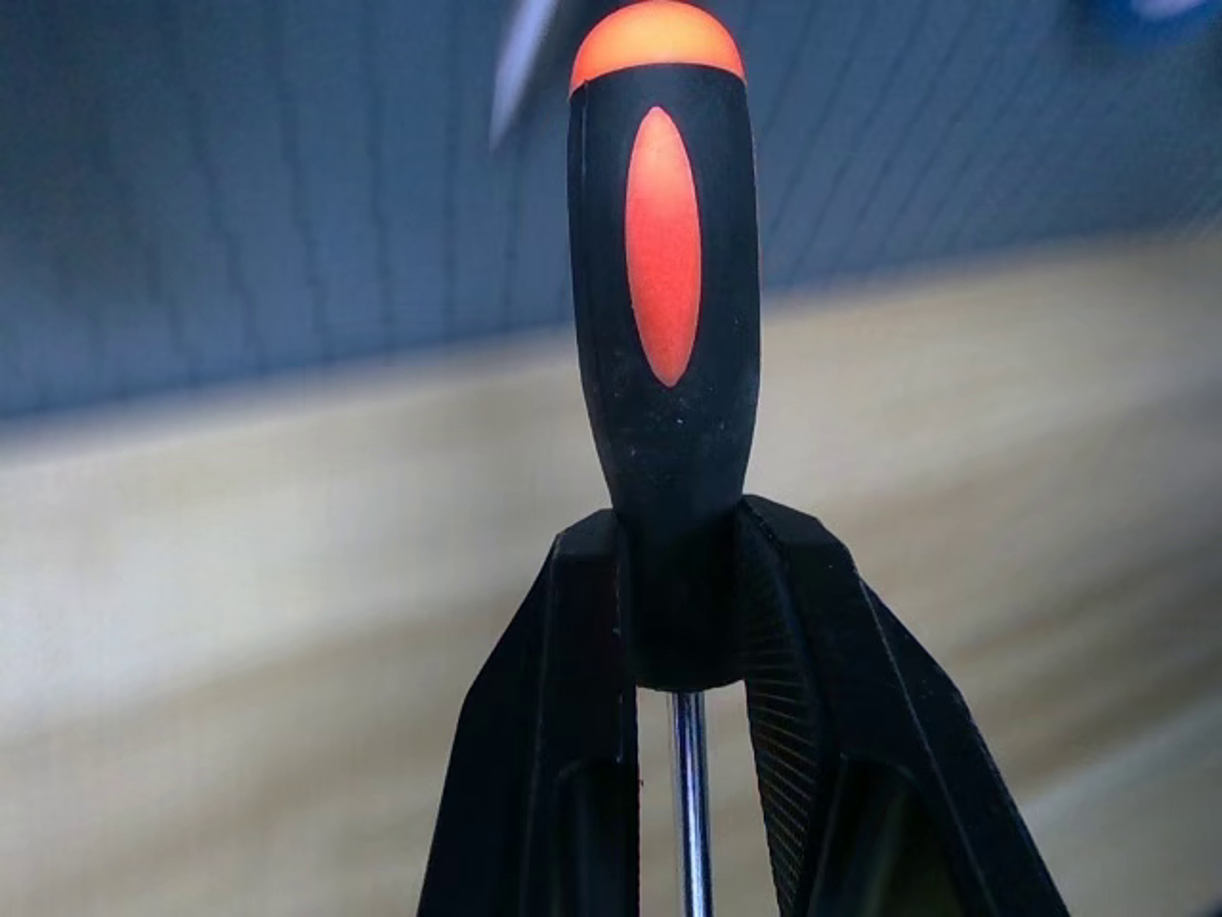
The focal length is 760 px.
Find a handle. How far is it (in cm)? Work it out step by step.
Location: (665, 327)
Edges: (578, 349), (758, 342)
Apparent size = √((758 - 578)² + (349 - 342)²) = 180 px
Real size ≈ 2.2 cm
Depth = focal length · real size / apparent size = 760 · 2.2 / 180 = 9.3 cm
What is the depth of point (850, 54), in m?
0.273
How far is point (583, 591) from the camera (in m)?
0.075
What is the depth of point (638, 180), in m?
0.087
